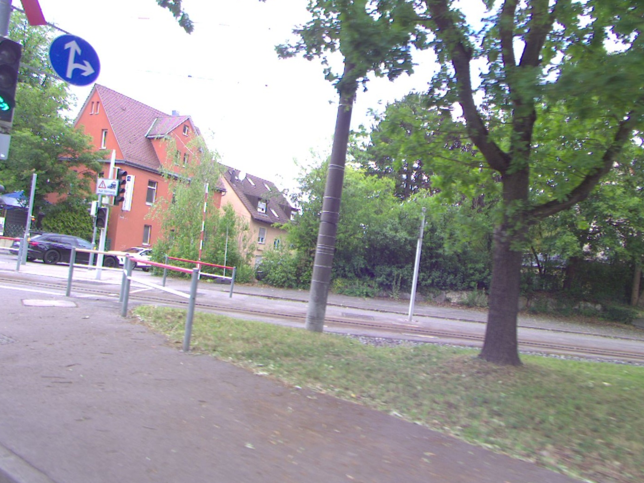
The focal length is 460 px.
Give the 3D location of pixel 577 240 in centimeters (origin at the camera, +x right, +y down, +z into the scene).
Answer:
(1091, -4, 1899)

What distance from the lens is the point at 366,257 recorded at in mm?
22395

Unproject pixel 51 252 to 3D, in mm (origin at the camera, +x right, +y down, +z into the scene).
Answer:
(-12418, 520, 22013)

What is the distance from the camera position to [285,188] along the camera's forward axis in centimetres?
2357

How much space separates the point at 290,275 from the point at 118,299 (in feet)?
36.7

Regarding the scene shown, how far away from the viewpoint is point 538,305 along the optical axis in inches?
897

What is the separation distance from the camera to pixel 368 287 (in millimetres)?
22054

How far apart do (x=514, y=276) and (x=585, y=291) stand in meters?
20.1

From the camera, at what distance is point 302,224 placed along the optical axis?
21.7 meters

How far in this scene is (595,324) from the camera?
2131 centimetres

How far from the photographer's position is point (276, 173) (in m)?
22.9

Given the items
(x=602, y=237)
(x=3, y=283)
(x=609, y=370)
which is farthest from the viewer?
(x=602, y=237)

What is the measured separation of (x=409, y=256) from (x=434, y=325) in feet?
33.9

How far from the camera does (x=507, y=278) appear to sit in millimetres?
6529

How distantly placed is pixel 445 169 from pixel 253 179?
1968 inches

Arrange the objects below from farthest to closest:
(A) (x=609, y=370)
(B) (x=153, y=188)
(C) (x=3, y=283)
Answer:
(B) (x=153, y=188) > (C) (x=3, y=283) > (A) (x=609, y=370)

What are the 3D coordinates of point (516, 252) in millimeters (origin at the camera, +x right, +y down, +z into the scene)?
(2817, 153, 6466)

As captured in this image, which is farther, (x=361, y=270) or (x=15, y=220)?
(x=15, y=220)

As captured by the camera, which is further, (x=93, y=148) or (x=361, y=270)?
(x=93, y=148)

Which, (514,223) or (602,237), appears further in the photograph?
(602,237)

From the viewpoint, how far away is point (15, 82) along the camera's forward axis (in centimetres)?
534

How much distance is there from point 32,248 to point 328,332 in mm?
17843

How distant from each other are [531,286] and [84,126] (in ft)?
113
